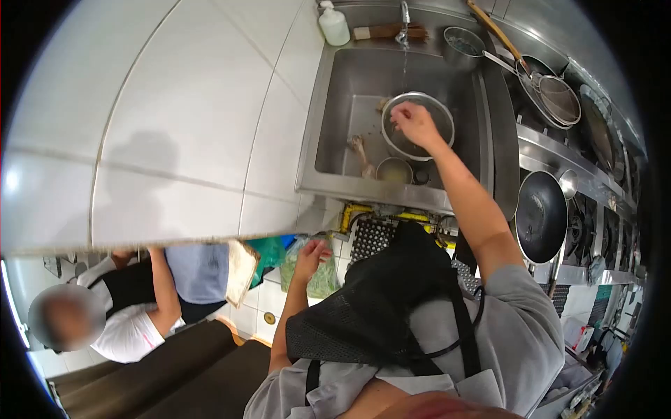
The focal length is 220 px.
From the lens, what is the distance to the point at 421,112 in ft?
1.20

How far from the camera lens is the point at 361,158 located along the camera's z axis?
2.960 feet

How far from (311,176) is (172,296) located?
59.9 cm

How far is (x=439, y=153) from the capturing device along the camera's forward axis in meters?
0.36

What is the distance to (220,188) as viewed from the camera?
0.35 m

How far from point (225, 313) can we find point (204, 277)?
52.26 inches

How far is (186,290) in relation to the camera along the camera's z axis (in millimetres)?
529

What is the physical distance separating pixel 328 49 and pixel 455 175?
2.190 ft

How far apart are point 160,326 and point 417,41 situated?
1.40m

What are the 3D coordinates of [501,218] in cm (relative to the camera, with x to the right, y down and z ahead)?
(30.3, 0.0, 28.4)

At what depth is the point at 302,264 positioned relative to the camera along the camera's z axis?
1.793 feet

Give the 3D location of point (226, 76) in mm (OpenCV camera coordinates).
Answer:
(-187, -265, 305)

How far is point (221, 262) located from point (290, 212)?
10.34 inches

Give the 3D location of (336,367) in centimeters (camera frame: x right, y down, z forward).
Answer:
(1.1, 17.2, 20.6)

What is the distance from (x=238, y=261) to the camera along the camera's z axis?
576 mm

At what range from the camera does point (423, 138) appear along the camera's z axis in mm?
374

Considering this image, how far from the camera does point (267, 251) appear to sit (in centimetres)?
69.3

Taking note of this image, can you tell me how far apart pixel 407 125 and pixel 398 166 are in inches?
20.16
